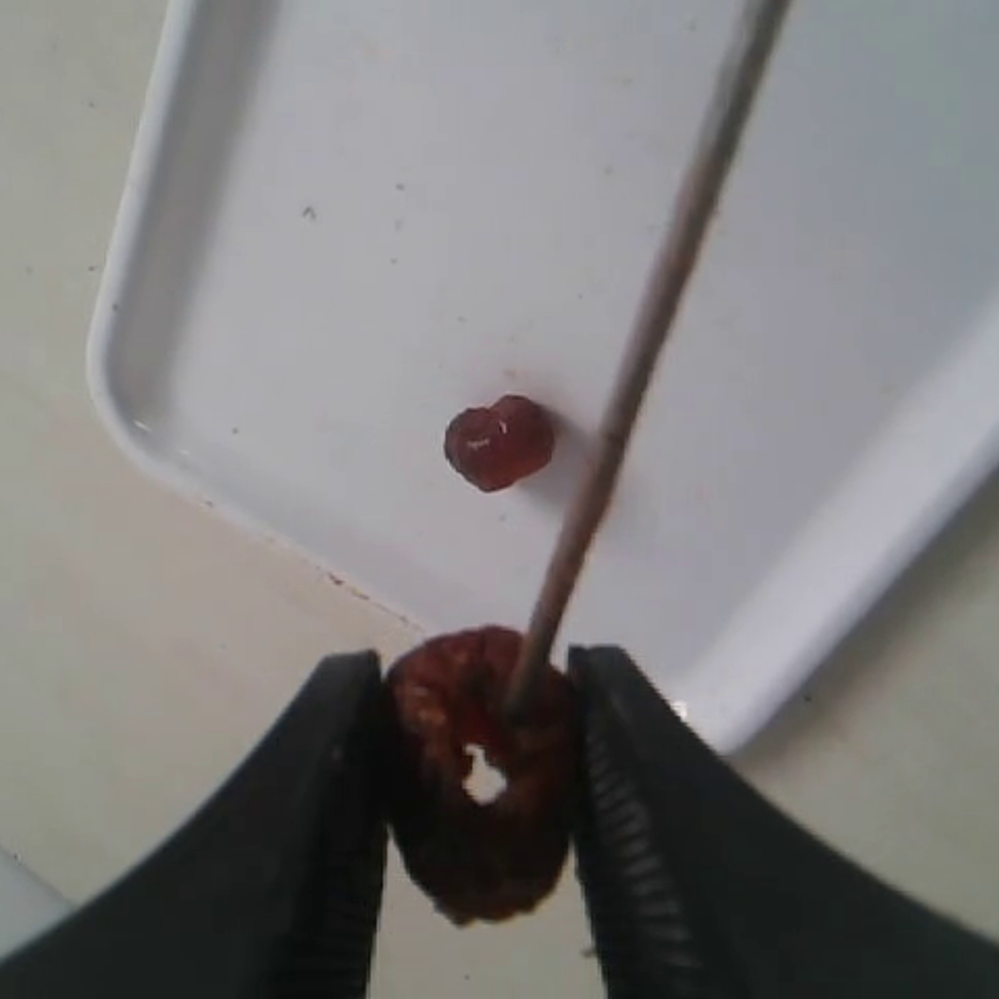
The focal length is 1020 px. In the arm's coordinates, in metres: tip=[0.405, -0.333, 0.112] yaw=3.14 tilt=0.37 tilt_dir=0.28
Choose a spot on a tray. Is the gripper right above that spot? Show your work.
Tray: pixel (394, 207)
Where the gripper would land: (473, 726)
Offset right in the picture ≈ -0.062 m
Offset up in the picture ≈ 0.029 m
Picture right, in the arm's axes = (cos(yaw), sin(yaw)) = (cos(3.14), sin(3.14)) = (-1.000, 0.002)
Picture up, in the arm's axes = (-sin(yaw), cos(yaw)) = (-0.002, -1.000)
Move = offset right · picture right + offset up · picture up = -0.062 · (-1.000, 0.002) + 0.029 · (-0.002, -1.000) = (0.062, -0.029) m
New position = tip + move = (0.405, -0.333) + (0.062, -0.029) = (0.467, -0.362) m
Length of the move = √(0.062² + (-0.029)²) = 0.068 m
Lined up (within 0.02 m)? 0.068 ≥ 0.02, so no
